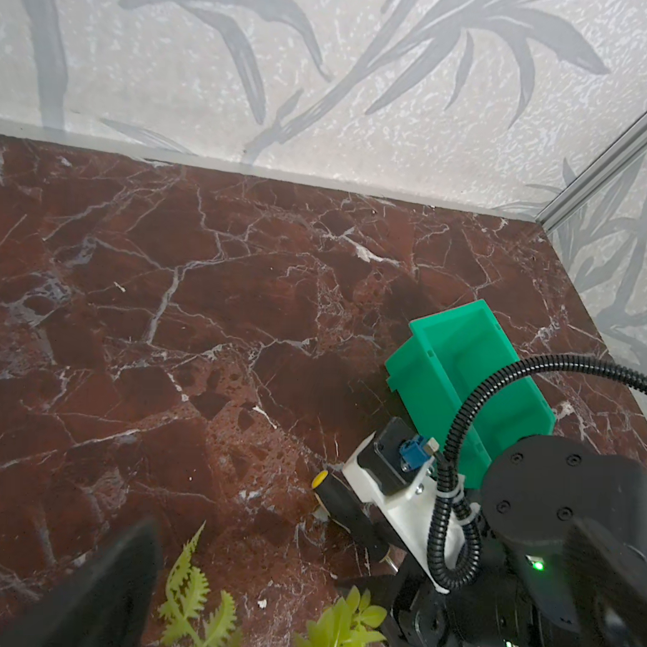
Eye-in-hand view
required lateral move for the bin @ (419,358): Right.
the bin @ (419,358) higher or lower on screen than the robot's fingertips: Higher.
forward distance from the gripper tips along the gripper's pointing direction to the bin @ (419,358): 0.286 m.
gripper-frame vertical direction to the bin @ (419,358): Down.
